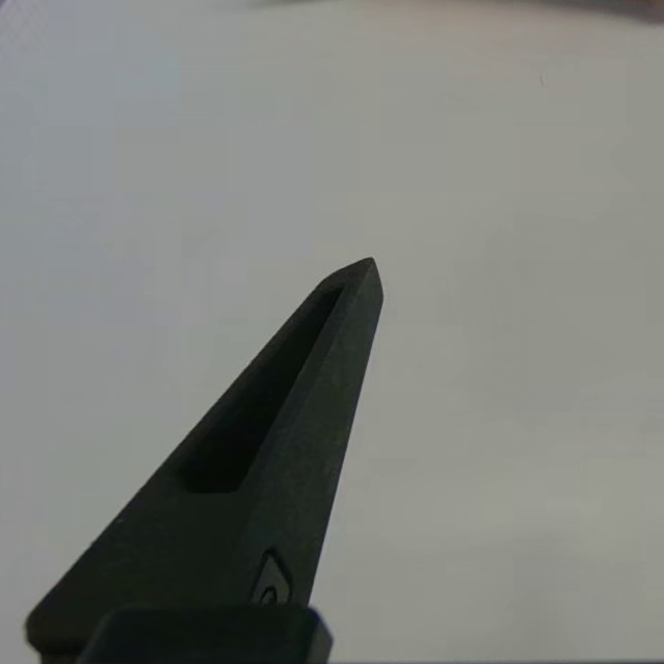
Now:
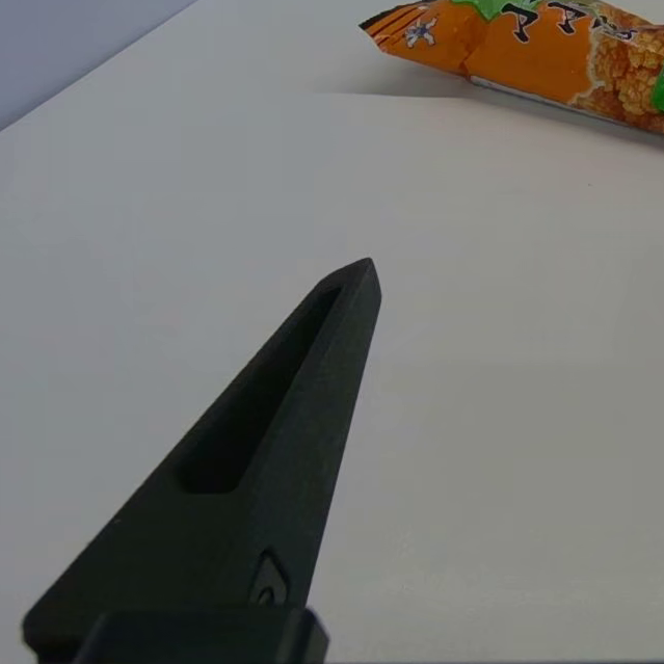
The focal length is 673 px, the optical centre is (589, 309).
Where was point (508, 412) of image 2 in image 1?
[490, 374]
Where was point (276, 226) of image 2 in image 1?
[219, 196]
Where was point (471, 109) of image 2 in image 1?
[397, 1]
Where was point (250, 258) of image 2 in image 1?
[202, 241]
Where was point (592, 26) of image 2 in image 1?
out of view
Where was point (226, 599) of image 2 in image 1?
on the gripper
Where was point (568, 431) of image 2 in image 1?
[553, 386]
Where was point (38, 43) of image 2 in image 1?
out of view
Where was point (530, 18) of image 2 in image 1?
out of view
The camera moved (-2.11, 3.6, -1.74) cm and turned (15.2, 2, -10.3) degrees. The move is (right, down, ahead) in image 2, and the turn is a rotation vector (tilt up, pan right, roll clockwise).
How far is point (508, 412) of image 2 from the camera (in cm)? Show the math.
Match in image 1: (490, 374)
Lens distortion: small
Without the rotation = (490, 374) rotated by (-15.2, -2, 10.3) degrees = (432, 541)
Parallax in y = 541 - 412 = 129 px
Pixels from centre = 541 - 309 = 232 px
Depth = (focal length · move down - pixels from centre · move ahead) / parallax = (673 · 3.6 - 232 · (-1.74)) / 129 = (2422.8 - (-403.68)) / 129 = 2826.48 / 129 = 21.9 cm
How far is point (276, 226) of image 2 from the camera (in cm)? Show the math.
Match in image 1: (219, 196)
Lens distortion: small
Without the rotation = (219, 196) rotated by (-15.2, -2, 10.3) degrees = (207, 308)
Parallax in y = 308 - 226 = 82 px
Pixels from centre = 308 - 309 = -1 px
Depth = (focal length · move down - pixels from centre · move ahead) / parallax = (673 · 3.6 - (-1) · (-1.74)) / 82 = (2422.8 - 1.74) / 82 = 2421.06 / 82 = 29.5 cm
